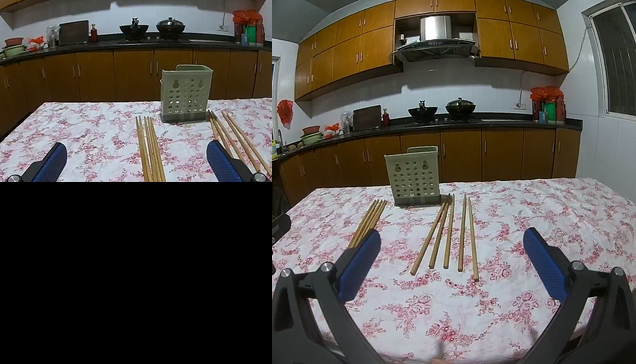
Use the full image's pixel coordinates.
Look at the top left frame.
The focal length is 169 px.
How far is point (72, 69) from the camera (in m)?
1.625
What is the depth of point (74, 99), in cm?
174.3
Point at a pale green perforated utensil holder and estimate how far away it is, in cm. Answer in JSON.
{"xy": [185, 93], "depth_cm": 43.0}
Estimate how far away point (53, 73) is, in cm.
164.4
